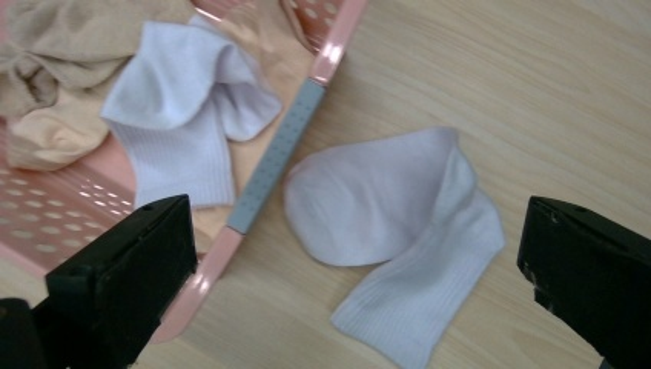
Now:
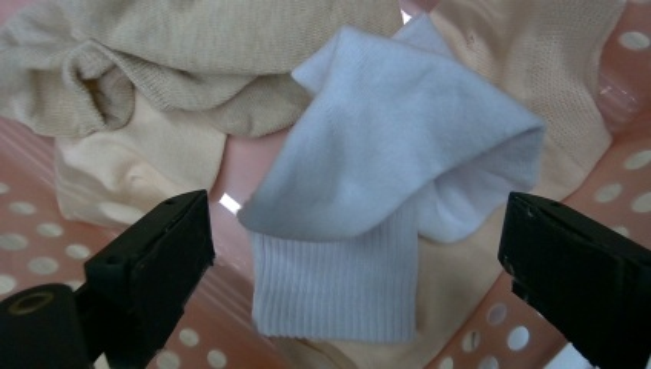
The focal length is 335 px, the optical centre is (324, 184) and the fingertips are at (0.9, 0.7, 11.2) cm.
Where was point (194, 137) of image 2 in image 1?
[94, 106]
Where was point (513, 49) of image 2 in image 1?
[260, 28]
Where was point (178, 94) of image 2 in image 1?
[78, 77]
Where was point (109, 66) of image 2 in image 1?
[37, 67]
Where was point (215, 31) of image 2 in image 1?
[93, 38]
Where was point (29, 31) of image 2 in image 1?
out of view
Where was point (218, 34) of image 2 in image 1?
[95, 39]
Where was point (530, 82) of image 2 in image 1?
[271, 42]
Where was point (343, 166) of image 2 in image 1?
[160, 90]
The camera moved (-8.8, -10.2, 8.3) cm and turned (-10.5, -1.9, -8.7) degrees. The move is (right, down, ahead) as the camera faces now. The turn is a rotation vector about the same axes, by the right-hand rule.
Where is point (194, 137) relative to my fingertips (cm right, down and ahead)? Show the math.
Same point in image 1: (94, 106)
Lens distortion: small
Without the rotation = (94, 106) rotated by (10.5, 1.9, 8.7) degrees = (114, 5)
Parallax in y = 5 - 137 = -132 px
Pixels from centre = 5 - 184 = -179 px
Depth = (focal length * move down - pixels from centre * move ahead) / parallax = (335 * (-10.2) - (-179) * 8.3) / (-132) = (-3417 - (-1485.7)) / (-132) = -1931.3 / (-132) = 14.6 cm
Right of the camera = (x - centre x) * depth / focal length = (194 - 324) * 14.6 / 335 = -5.7 cm
Down from the camera = (y - centre y) * depth / focal length = (137 - 184) * 14.6 / 335 = -2.0 cm
From the fingertips = (right, down, depth) - fingertips = (-5.7, -2.0, 14.6) - (0.9, 0.7, 11.2) = (-6.6, -2.7, 3.4) cm
Is that point where the fingertips would close? no
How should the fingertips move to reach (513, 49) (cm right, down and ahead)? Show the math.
Same point in image 1: (260, 28)
Lens distortion: small
Without the rotation = (260, 28) rotated by (10.5, 1.9, 8.7) degrees = (297, -62)
Parallax in x = 297 - 513 = -216 px
Pixels from centre = 297 - 324 = -27 px
Depth = (focal length * move right - pixels from centre * move ahead) / parallax = (335 * (-8.8) - (-27) * 8.3) / (-216) = (-2948 - (-224.1)) / (-216) = -2723.9 / (-216) = 12.6 cm
Right of the camera = (x - centre x) * depth / focal length = (513 - 324) * 12.6 / 335 = 7.1 cm
Down from the camera = (y - centre y) * depth / focal length = (49 - 184) * 12.6 / 335 = -5.1 cm
From the fingertips = (right, down, depth) - fingertips = (7.1, -5.1, 12.6) - (0.9, 0.7, 11.2) = (6.2, -5.8, 1.4) cm
Is that point where the fingertips would close? no
